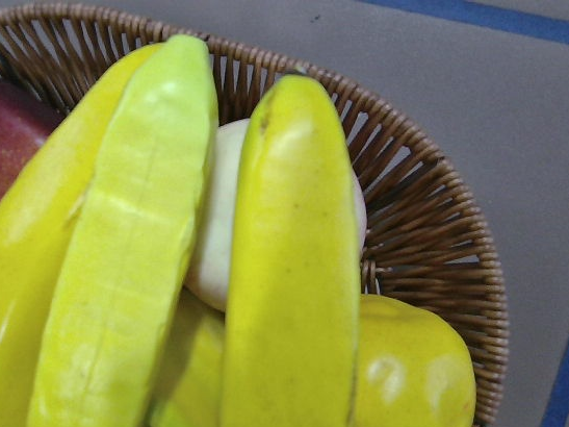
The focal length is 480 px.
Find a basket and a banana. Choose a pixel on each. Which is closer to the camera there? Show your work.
Basket: at (431, 254), depth ≈ 20.5 cm
Banana: at (294, 289), depth ≈ 12.6 cm
Compare the depths: 12.6 < 20.5
Answer: banana
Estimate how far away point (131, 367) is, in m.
0.135
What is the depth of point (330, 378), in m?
0.127
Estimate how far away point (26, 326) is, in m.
0.154
